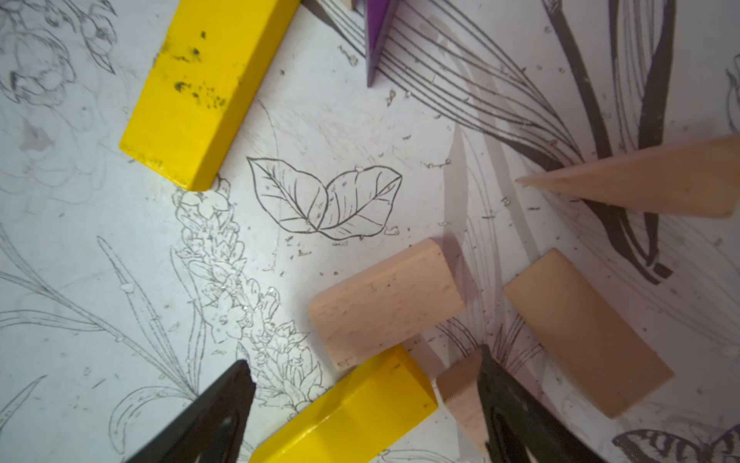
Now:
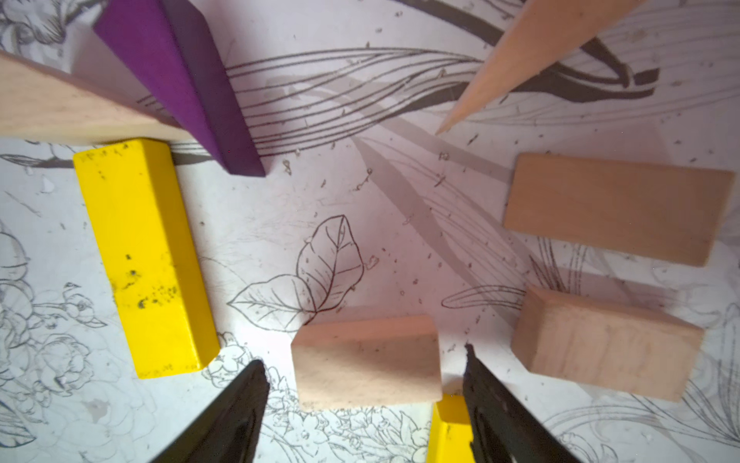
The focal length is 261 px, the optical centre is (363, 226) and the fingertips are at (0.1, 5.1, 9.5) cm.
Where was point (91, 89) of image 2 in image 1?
out of view
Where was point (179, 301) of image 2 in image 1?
[218, 116]
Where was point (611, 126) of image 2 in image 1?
[619, 283]
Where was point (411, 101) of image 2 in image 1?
[517, 140]
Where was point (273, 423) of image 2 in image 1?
[203, 289]
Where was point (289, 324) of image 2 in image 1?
[286, 221]
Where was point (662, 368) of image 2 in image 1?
out of view
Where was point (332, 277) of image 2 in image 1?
[352, 214]
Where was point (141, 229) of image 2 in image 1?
[236, 24]
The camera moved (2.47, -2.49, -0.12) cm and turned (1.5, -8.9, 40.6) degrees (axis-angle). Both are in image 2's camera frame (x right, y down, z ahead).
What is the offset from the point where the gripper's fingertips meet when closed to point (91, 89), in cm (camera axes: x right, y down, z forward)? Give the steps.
Same point in image 1: out of view, so can't triangulate
Estimated depth ~ 8.4 cm
Right of the camera ~ -8.8 cm
Down from the camera ~ -4.1 cm
From the fingertips = (right, down, depth) - fingertips = (-8.8, -4.1, 8.4) - (0.1, 5.1, 9.5) = (-8.9, -9.2, -1.1) cm
If I closed now, would that point be between the fingertips? no
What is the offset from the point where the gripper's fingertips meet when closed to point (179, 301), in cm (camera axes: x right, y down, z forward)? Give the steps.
Same point in image 1: (218, 116)
Lens distortion: small, but non-square pixels can throw off triangulation
Estimated depth ~ 10.5 cm
Right of the camera ~ -7.4 cm
Down from the camera ~ 2.8 cm
From the fingertips = (right, down, depth) - fingertips = (-7.4, 2.8, 10.5) - (0.1, 5.1, 9.5) = (-7.5, -2.3, 1.0) cm
If I closed now, would that point be between the fingertips? no
